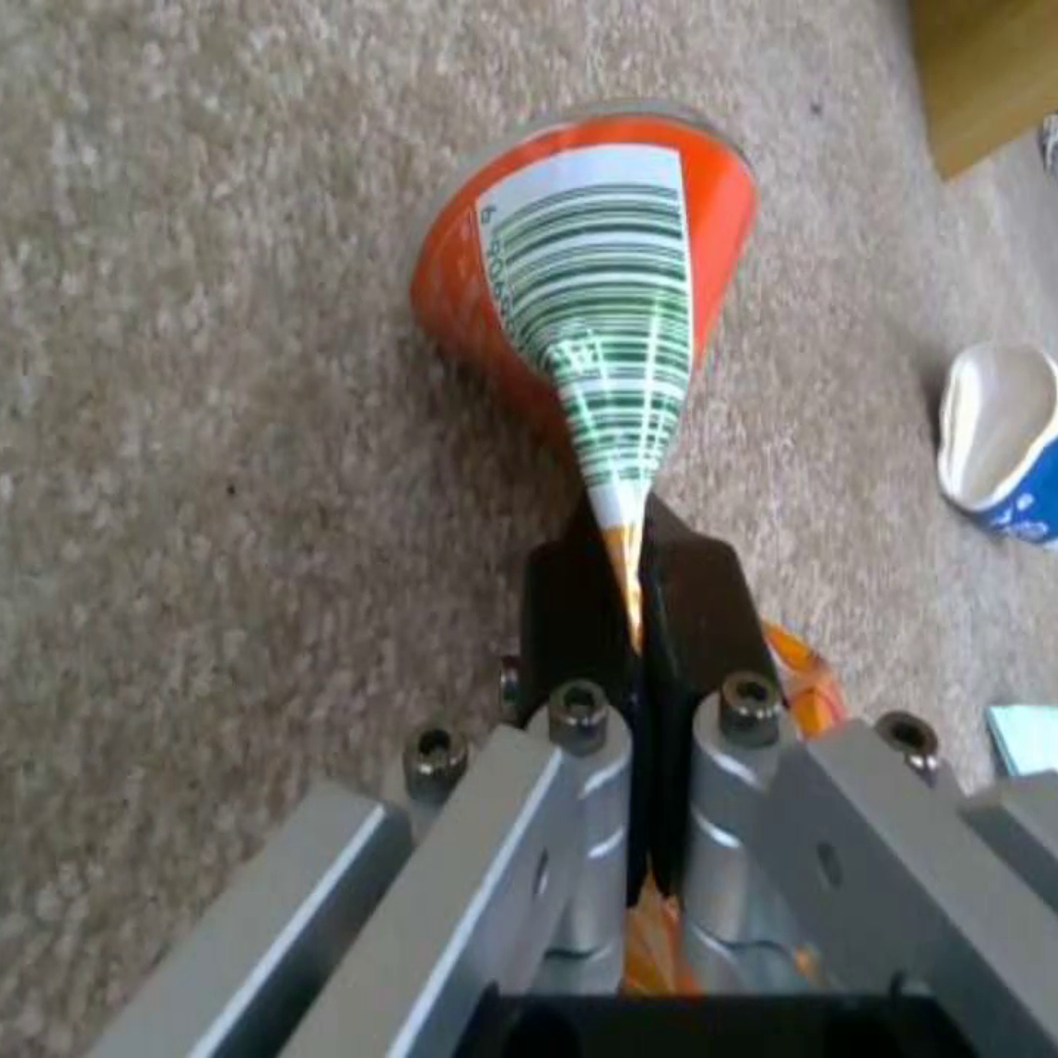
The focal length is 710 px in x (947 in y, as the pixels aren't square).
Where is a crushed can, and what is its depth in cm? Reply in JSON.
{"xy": [607, 296], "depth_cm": 11.3}
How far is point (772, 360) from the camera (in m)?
0.238
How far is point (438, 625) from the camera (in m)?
0.126
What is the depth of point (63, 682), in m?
0.086
